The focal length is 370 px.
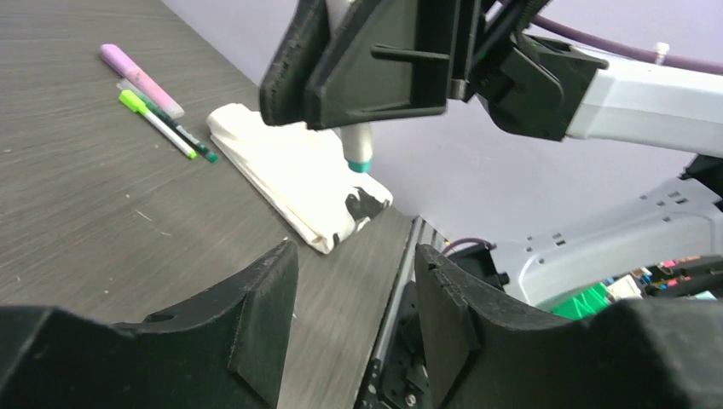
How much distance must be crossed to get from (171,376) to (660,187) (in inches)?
16.96

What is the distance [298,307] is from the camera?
386 millimetres

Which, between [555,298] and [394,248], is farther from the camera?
[394,248]

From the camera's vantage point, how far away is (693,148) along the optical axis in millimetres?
272

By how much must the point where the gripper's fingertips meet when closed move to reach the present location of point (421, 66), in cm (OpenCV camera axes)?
(2.7, -7.5, 0.1)

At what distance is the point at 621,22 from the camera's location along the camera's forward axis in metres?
0.51

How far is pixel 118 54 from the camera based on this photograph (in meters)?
0.44

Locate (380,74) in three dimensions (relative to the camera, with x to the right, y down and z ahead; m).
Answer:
(0.007, -0.046, 0.128)

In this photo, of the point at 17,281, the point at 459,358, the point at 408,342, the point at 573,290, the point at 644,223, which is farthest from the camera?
the point at 408,342

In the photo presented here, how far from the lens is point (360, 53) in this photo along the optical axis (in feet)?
0.37

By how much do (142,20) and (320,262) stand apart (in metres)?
0.47

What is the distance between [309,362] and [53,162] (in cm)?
29.0

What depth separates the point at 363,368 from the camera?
0.39 metres

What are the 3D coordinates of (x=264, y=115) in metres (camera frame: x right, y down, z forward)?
(-0.030, -0.028, 0.113)

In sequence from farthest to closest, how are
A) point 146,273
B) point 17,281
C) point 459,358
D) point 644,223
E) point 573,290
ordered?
point 573,290 → point 644,223 → point 146,273 → point 17,281 → point 459,358

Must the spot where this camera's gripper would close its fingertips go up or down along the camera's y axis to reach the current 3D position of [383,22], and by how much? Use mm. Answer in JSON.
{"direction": "up", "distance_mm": 79}

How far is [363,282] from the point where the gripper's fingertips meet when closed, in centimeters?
34.2

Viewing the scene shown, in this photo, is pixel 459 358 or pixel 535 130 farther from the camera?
pixel 535 130

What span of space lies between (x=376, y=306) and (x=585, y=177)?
0.42 meters

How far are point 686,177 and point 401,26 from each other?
0.35 m

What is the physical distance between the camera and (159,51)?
0.54 m

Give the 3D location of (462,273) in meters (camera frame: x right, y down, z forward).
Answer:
(0.029, 0.019, 0.106)

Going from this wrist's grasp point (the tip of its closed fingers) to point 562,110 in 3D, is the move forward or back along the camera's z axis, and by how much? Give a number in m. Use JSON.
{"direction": "forward", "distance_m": 0.097}

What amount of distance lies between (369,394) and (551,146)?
1.585 feet

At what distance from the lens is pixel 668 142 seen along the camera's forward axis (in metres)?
0.27

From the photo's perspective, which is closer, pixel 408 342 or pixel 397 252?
pixel 408 342

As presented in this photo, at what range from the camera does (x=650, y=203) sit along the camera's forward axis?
13.24 inches
